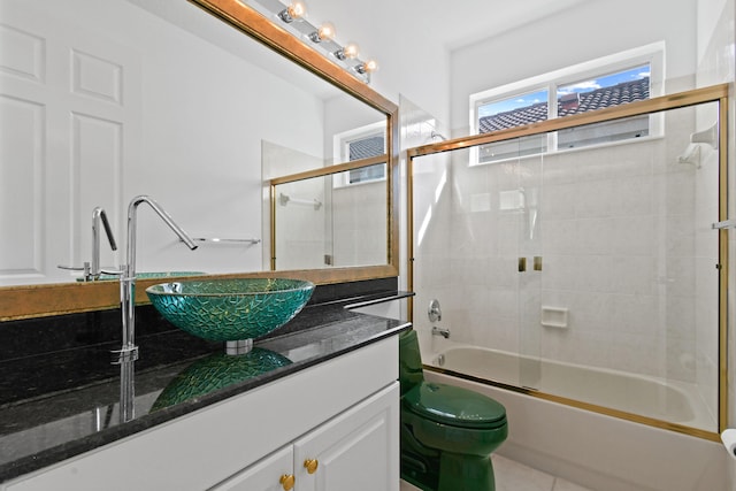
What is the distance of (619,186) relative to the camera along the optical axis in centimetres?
213

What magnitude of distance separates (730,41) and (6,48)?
7.77 ft

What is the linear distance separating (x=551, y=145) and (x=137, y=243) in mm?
2378

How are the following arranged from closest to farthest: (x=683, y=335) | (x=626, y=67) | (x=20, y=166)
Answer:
(x=20, y=166) → (x=683, y=335) → (x=626, y=67)

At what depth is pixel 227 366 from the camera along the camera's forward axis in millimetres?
786

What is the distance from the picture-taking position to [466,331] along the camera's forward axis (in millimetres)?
2451

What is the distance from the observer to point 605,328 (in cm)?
218

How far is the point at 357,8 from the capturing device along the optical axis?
1758 millimetres

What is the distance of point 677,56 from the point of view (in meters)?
2.02

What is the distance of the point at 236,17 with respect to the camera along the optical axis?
3.88 feet

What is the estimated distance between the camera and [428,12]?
225 cm

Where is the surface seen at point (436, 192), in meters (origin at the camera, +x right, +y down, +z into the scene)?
(0.48, -0.37, 2.45)

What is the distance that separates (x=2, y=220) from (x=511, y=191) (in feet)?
7.62

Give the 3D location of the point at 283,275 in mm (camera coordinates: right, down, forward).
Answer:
(-324, 115, 1339)

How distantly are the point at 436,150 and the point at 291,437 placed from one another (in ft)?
6.32

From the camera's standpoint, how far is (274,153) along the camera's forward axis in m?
1.33

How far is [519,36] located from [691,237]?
1712mm

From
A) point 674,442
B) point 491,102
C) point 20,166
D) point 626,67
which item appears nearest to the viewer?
point 20,166

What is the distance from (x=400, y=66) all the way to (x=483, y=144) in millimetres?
696

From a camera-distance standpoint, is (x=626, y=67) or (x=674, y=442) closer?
(x=674, y=442)

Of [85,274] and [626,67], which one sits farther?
[626,67]

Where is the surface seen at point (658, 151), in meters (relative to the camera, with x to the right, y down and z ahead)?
(1.66, -0.54, 2.00)

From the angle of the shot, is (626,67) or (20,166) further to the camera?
(626,67)
